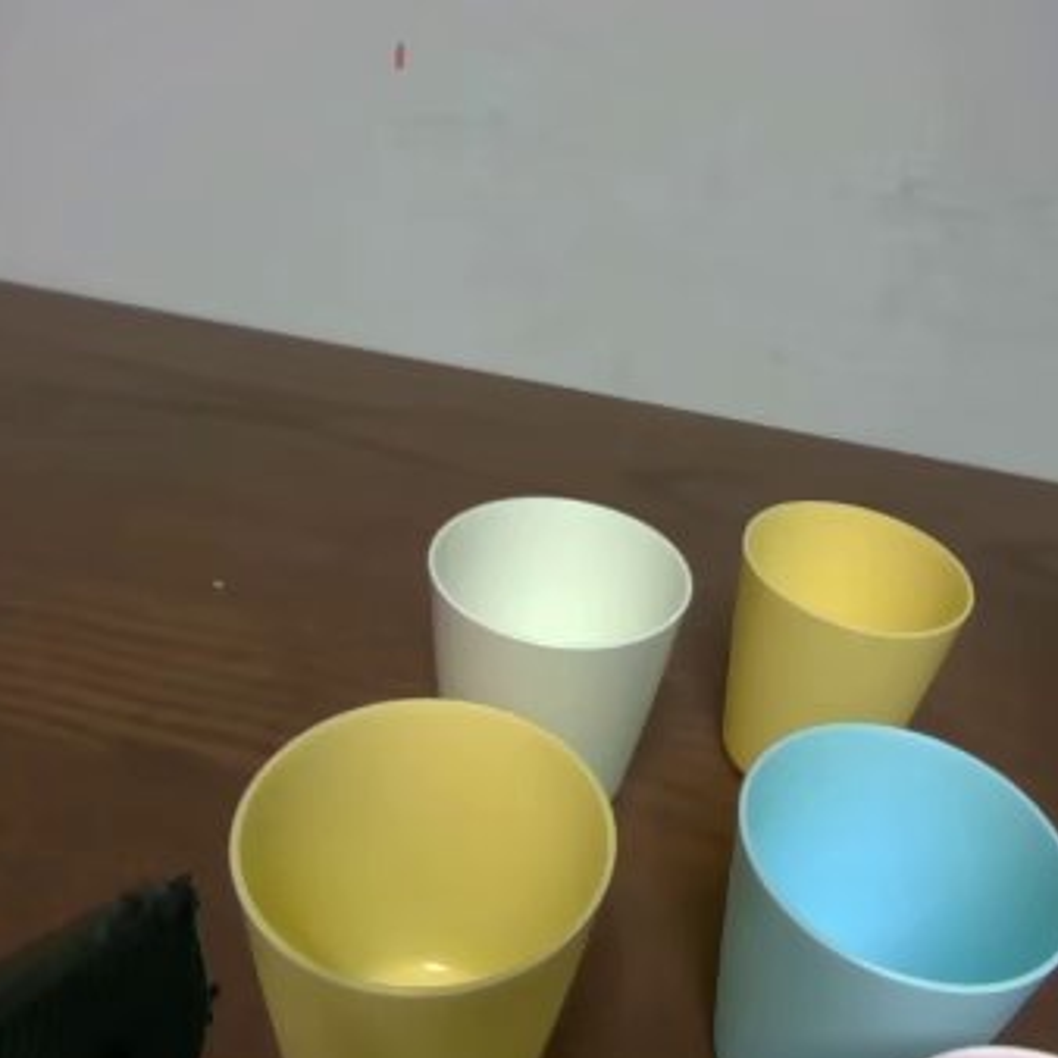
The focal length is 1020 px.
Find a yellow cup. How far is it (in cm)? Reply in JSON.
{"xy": [834, 577], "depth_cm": 35.9}
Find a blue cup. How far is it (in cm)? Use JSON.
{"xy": [903, 893], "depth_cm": 27.2}
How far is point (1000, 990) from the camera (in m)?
0.20
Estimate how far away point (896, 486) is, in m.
0.57
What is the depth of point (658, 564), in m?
0.32
